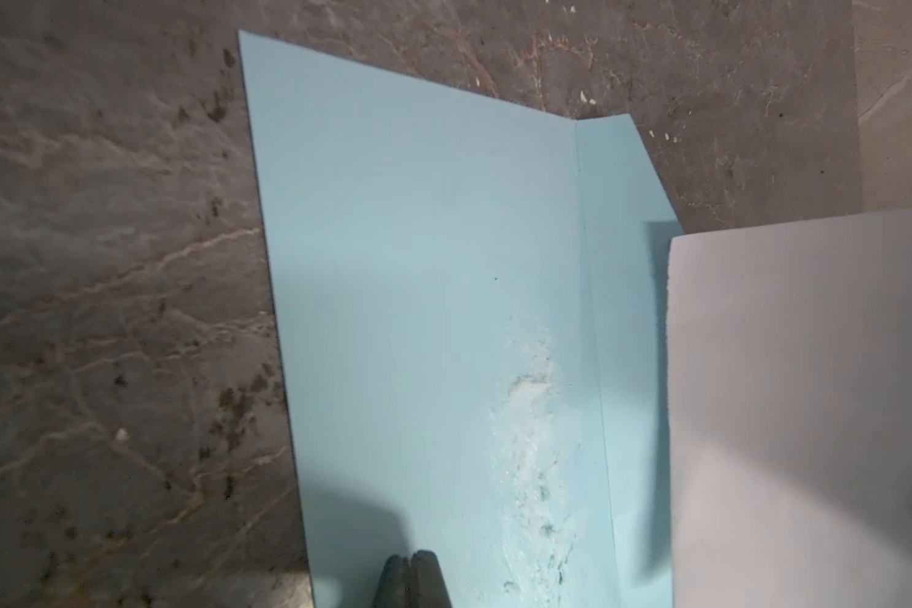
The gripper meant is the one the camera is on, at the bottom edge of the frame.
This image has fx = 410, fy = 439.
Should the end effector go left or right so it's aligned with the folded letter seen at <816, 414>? Right
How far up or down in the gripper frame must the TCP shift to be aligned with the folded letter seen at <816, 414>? 1.5 centimetres up
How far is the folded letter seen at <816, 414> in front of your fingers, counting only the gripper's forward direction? 4.0 centimetres
